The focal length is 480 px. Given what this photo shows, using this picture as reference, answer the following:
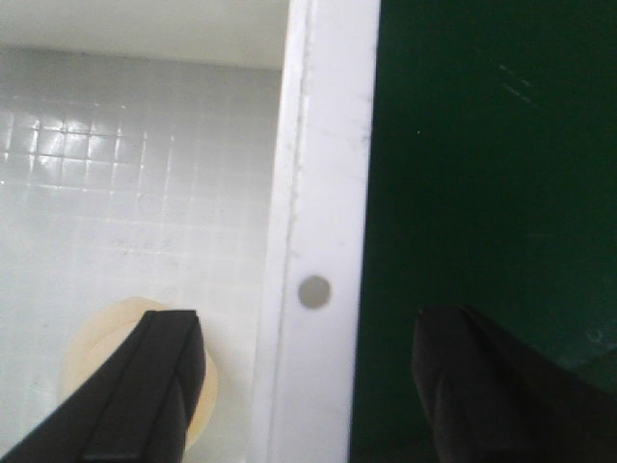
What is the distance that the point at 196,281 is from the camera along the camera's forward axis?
1.005 ft

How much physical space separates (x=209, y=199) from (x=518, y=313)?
0.22 m

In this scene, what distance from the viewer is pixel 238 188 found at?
31.4 cm

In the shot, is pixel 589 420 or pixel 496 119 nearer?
pixel 589 420

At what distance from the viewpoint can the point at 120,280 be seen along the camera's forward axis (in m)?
0.30

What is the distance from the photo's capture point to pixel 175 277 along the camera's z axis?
0.31 m

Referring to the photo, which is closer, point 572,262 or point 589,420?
point 589,420

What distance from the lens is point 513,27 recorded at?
347mm

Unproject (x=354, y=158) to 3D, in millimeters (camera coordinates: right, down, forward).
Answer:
(10, -13, 106)

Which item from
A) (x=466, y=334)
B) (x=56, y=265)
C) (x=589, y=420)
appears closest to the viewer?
(x=589, y=420)

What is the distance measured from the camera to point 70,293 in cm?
30.4

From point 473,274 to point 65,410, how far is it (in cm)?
29.8

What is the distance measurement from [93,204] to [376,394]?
0.732 ft

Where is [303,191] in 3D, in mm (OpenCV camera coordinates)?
(-1, -5, 104)

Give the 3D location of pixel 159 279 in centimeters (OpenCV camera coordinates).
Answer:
(-9.5, 4.1, 30.6)

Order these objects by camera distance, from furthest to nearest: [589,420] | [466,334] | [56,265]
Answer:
[56,265]
[466,334]
[589,420]

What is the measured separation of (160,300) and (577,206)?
0.949ft

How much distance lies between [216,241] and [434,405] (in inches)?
9.07

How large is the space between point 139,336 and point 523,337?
0.30 metres

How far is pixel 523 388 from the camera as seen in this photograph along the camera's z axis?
0.08 metres

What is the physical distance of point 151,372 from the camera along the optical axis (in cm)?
8.4

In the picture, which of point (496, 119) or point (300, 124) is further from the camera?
point (496, 119)

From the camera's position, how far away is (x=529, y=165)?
1.112 ft
